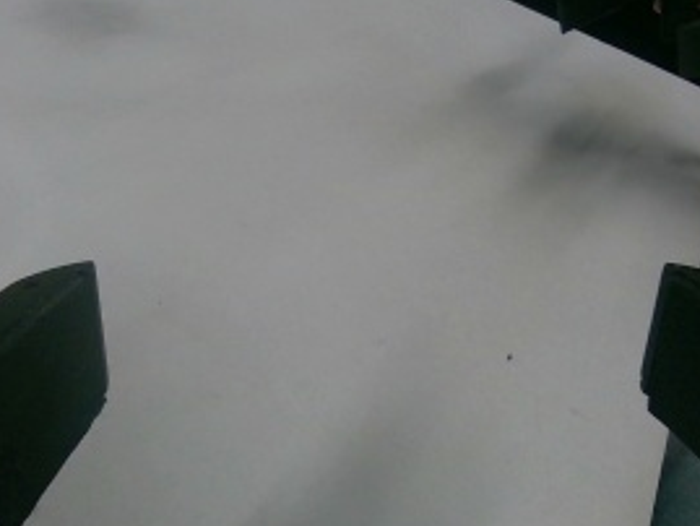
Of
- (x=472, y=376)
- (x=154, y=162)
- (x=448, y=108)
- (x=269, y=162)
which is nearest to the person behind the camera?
(x=472, y=376)

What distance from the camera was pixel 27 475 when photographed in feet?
0.225

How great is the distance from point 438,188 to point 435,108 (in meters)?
0.084

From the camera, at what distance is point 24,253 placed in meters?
0.187

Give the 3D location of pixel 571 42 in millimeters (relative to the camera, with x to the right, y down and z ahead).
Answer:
(194, -194, 500)

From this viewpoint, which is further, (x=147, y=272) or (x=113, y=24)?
(x=113, y=24)

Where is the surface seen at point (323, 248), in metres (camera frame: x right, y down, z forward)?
(-0.011, -0.006, 0.232)

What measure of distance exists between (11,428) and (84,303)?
0.066 ft

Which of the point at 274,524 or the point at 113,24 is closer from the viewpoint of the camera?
the point at 274,524

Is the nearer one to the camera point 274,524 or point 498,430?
point 274,524

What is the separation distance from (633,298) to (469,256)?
0.082 m

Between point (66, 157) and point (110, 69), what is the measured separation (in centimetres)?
7.5

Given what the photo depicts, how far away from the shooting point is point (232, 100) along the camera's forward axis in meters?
0.288

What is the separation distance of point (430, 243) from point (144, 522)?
0.527 feet

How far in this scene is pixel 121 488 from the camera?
0.481 ft

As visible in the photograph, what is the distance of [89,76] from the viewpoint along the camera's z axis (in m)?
0.266

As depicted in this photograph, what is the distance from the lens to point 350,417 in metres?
0.182

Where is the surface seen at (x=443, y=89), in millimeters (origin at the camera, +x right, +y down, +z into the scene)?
(60, -112, 367)

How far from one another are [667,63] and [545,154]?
0.306 metres

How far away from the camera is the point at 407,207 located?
0.269 meters

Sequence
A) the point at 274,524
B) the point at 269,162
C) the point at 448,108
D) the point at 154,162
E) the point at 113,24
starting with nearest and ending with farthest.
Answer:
1. the point at 274,524
2. the point at 154,162
3. the point at 269,162
4. the point at 113,24
5. the point at 448,108

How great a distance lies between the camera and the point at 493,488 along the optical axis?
180mm

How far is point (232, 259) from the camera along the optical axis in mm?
214
